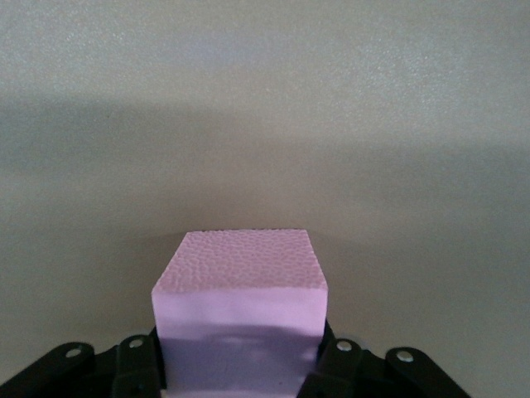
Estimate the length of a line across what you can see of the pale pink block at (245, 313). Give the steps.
Actual size ~ 5.8 cm
Endpoints: (155, 313), (325, 313)
Size in the image = 325 - 155 = 170 px
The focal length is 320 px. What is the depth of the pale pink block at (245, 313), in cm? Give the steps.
Depth = focal length * actual size / size in the image = 320 * 5.8 / 170 = 10.9 cm
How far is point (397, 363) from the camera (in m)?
0.103
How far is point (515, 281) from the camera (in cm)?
17.5
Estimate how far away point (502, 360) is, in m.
0.191
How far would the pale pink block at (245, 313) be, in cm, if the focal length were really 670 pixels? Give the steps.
Depth = focal length * actual size / size in the image = 670 * 5.8 / 170 = 22.9 cm
